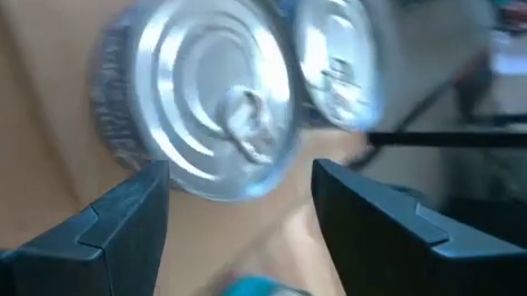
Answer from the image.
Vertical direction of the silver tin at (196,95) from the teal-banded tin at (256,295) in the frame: up
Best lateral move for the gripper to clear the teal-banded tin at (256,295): left.
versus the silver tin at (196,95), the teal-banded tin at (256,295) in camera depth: farther
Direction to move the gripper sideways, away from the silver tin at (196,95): right.
